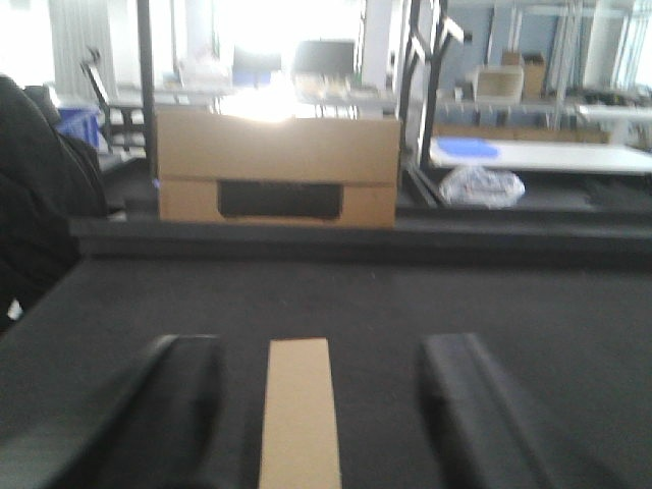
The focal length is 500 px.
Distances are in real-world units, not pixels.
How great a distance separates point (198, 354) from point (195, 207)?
0.902 m

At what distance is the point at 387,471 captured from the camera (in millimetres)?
530

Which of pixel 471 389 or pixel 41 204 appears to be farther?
pixel 41 204

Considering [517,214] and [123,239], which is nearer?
[123,239]

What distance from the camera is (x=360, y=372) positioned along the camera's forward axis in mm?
681

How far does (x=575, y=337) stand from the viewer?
2.576 feet

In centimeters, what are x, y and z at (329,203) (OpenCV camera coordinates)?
(3.0, -3.9, 98.8)

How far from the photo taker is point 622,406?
64.0 centimetres

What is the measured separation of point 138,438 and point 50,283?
115.0 cm

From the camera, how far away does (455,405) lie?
0.081m

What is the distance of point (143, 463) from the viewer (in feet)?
0.241

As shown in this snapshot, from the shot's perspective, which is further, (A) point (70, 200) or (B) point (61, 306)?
(A) point (70, 200)

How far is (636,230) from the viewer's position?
122.4 centimetres

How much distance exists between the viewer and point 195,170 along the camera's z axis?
3.136 feet

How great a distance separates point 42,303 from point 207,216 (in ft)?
1.033

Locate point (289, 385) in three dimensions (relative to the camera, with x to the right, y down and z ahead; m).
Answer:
(-0.020, 0.137, 0.425)

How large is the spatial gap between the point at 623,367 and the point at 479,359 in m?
0.768
